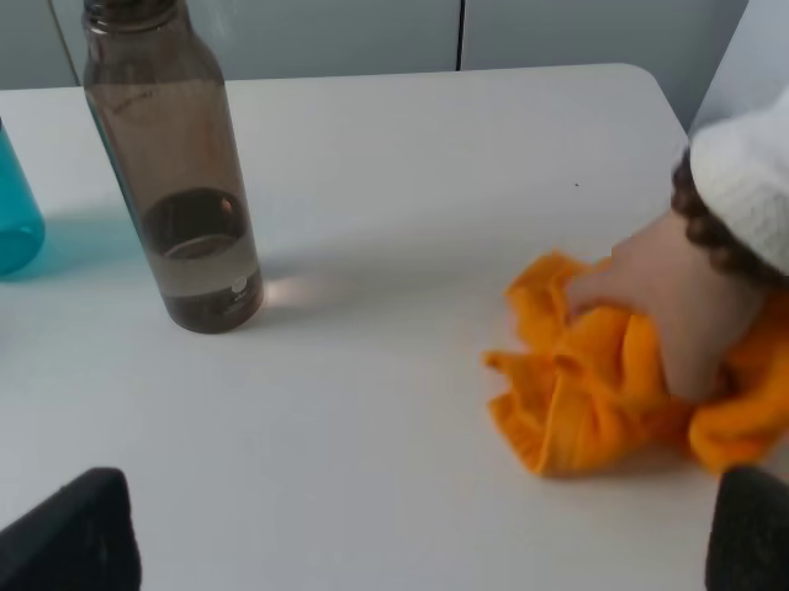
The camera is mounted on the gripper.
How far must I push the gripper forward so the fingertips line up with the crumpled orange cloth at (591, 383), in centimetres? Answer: About 23.2 centimetres along the axis.
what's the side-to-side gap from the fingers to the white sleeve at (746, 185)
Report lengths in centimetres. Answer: It's 13.5 centimetres right.
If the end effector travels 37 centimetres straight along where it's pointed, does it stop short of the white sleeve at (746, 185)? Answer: no
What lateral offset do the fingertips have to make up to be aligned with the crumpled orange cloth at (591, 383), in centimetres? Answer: Around 10.3 centimetres right.
